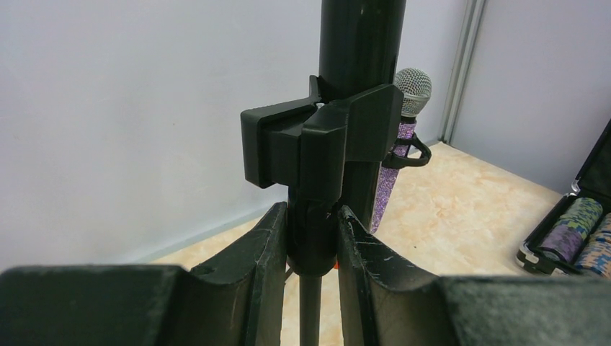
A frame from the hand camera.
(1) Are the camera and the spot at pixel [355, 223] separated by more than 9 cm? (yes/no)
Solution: yes
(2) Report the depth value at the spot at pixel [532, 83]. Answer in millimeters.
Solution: 632 mm
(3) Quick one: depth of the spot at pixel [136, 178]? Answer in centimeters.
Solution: 43.6 cm
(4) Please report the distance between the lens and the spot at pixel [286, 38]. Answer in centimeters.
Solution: 47.2 cm
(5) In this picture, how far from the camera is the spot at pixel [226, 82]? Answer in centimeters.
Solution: 45.0 cm
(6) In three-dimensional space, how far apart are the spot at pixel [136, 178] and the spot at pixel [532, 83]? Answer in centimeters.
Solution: 75.2 cm
